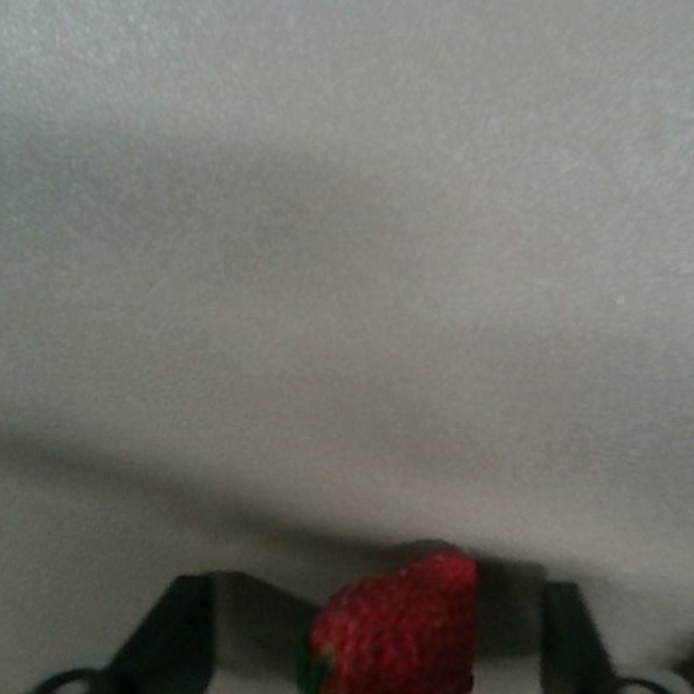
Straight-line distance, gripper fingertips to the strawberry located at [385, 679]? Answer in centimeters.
about 3.6 centimeters
